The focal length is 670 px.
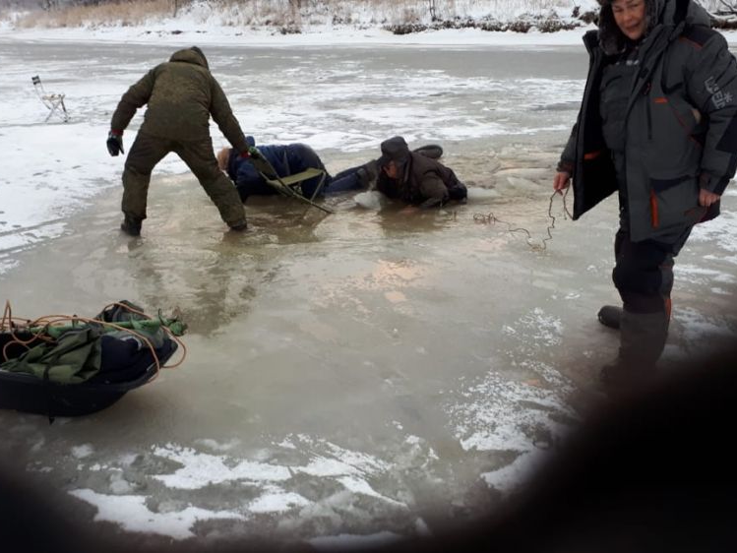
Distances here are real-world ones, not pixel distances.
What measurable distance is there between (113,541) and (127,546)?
0.06 metres

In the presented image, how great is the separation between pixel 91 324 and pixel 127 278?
1529mm

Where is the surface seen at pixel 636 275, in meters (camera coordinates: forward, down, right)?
(2.85, -0.01, 1.10)

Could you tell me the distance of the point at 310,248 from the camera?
16.1ft

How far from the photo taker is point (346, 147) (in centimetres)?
815

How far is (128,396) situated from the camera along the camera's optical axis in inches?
114

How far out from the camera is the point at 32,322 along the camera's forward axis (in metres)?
2.91

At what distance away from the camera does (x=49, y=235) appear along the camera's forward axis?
509cm

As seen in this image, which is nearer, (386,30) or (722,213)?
(722,213)

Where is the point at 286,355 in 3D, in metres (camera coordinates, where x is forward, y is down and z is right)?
(3.27, 0.39, -0.40)

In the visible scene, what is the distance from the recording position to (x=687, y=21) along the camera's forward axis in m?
2.49

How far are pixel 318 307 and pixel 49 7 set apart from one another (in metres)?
68.4

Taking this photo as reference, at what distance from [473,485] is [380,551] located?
45cm

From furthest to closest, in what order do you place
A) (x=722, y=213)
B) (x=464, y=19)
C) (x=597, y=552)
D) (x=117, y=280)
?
(x=464, y=19)
(x=722, y=213)
(x=117, y=280)
(x=597, y=552)

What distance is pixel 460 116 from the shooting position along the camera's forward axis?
9838 mm

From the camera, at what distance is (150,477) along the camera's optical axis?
239 centimetres

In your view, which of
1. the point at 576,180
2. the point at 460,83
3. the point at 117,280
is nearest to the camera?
the point at 576,180

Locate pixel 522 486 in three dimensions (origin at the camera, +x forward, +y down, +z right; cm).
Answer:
(241, 74, 54)

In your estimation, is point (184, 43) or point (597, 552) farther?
point (184, 43)

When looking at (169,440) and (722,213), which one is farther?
(722,213)

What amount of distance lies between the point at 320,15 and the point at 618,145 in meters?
32.9

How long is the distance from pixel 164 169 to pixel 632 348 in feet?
18.4

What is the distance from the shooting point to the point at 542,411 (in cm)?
284
